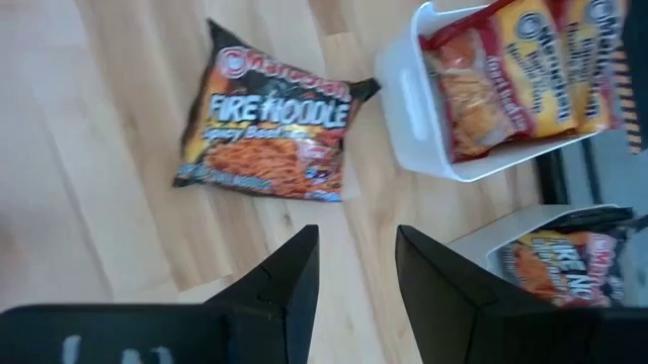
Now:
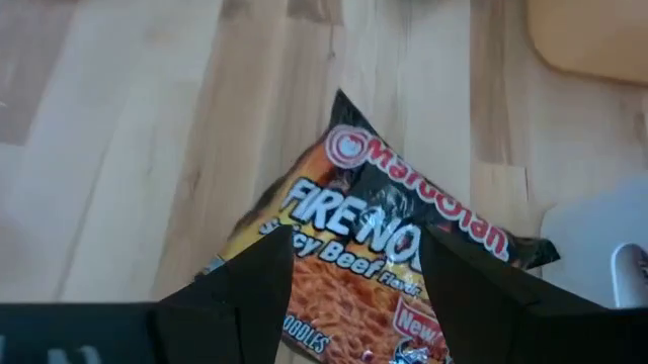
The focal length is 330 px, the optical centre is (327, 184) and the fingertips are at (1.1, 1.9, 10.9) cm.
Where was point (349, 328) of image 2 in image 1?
[277, 169]
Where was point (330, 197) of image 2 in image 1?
[237, 100]
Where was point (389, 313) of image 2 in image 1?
[295, 152]
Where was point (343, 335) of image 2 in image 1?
[276, 174]
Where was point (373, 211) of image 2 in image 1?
[265, 99]
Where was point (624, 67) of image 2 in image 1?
out of view
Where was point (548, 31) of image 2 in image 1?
out of view
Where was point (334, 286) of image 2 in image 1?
[260, 150]
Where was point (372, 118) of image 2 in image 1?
[238, 31]
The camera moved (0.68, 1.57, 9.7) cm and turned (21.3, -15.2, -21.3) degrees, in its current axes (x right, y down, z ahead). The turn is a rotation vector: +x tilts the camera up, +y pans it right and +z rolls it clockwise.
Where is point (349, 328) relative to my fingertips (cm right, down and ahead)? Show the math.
In image 1: (277, 169)
Lens distortion: small
Corrected for the turn = (277, 169) rotated by (-21.3, 15.2, 21.3) degrees = (349, 292)
Parallax in y = 292 − 328 = -36 px
Pixels from centre = 292 − 184 = 108 px
Depth = (focal length × move down − pixels from centre × move ahead) / parallax = (330 × 1.57 − 108 × 9.7) / (-36) = (518.1 − 1047.6) / (-36) = -529.5 / (-36) = 14.7 cm
Right of the camera = (x − centre x) × depth / focal length = (349 − 327) × 14.7 / 330 = 1.0 cm
Down from the camera = (y − centre y) × depth / focal length = (328 − 184) × 14.7 / 330 = 6.4 cm
Offset = (right, down, depth) − fingertips = (1.0, 6.4, 14.7) − (1.1, 1.9, 10.9) = (-0.1, 4.5, 3.8) cm
Would closing now pinch that exact spot? no
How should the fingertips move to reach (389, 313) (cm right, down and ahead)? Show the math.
In image 1: (295, 152)
Lens distortion: small
Corrected for the turn = (295, 152) rotated by (-21.3, 15.2, 21.3) degrees = (373, 282)
Parallax in y = 282 − 313 = -31 px
Pixels from centre = 282 − 184 = 98 px
Depth = (focal length × move down − pixels from centre × move ahead) / parallax = (330 × 1.57 − 98 × 9.7) / (-31) = (518.1 − 950.6) / (-31) = -432.5 / (-31) = 14.0 cm
Right of the camera = (x − centre x) × depth / focal length = (389 − 327) × 14.0 / 330 = 2.6 cm
Down from the camera = (y − centre y) × depth / focal length = (313 − 184) × 14.0 / 330 = 5.5 cm
Offset = (right, down, depth) − fingertips = (2.6, 5.5, 14.0) − (1.1, 1.9, 10.9) = (1.5, 3.6, 3.1) cm
Would closing now pinch that exact spot? no
